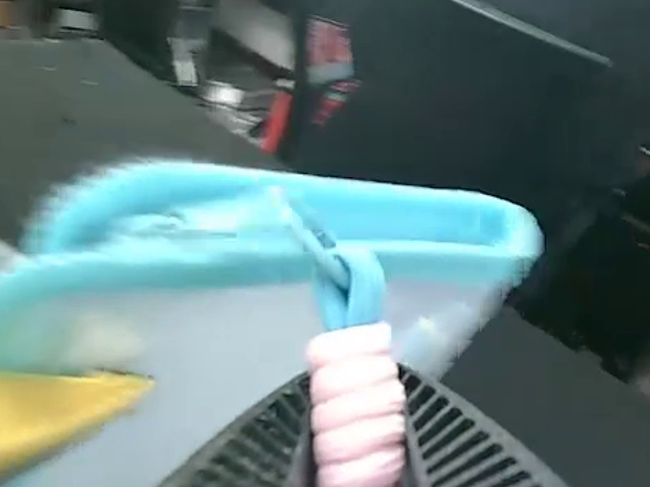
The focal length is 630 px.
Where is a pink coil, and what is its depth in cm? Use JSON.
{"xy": [356, 426], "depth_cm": 11.0}
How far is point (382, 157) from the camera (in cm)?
83.8
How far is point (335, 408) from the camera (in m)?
0.112
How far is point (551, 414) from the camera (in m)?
0.419
